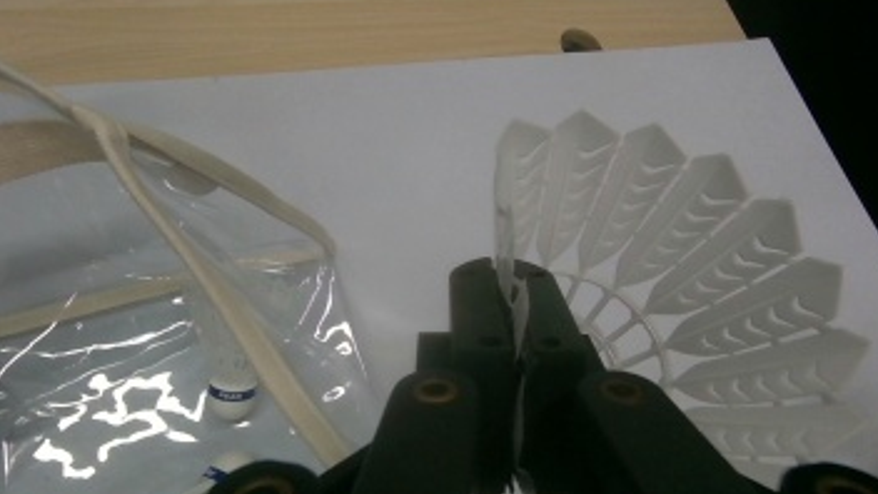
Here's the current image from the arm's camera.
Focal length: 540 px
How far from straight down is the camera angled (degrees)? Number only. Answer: 28
